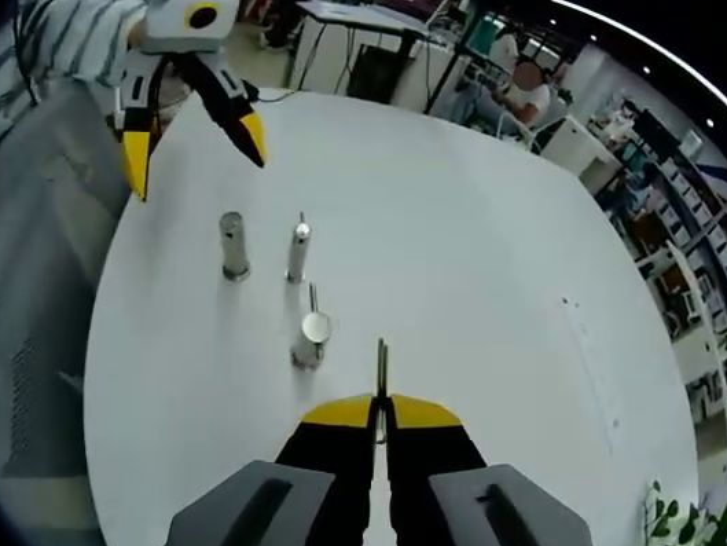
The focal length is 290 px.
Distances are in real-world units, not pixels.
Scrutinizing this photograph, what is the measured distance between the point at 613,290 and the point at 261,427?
2.242ft

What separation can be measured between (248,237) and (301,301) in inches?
3.44

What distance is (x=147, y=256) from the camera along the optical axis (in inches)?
8.78

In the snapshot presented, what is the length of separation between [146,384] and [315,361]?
141 millimetres

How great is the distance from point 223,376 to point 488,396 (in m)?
0.240

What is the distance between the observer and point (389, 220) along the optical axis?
34.4 centimetres

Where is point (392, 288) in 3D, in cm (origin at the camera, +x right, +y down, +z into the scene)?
(2.9, 1.5, 29.0)

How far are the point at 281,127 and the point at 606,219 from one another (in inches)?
38.79

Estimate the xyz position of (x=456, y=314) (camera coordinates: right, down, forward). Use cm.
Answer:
(9.9, 4.4, 29.5)

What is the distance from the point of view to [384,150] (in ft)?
1.423

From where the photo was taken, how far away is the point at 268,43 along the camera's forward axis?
265.7 cm

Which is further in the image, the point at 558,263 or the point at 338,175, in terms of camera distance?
the point at 558,263

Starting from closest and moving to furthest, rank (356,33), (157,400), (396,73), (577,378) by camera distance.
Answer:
(157,400) → (577,378) → (396,73) → (356,33)

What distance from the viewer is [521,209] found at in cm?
47.7

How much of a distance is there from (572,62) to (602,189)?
2.806 meters

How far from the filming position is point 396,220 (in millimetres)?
348

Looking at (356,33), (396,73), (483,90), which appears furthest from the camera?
(483,90)

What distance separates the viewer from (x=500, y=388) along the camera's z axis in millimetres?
259

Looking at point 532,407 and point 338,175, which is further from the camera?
point 338,175

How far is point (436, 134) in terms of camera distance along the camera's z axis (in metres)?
0.540

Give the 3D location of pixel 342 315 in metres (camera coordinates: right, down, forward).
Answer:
(-0.018, 0.038, 0.257)

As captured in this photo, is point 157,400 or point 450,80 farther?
point 450,80

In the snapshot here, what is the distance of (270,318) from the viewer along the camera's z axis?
23.4 cm
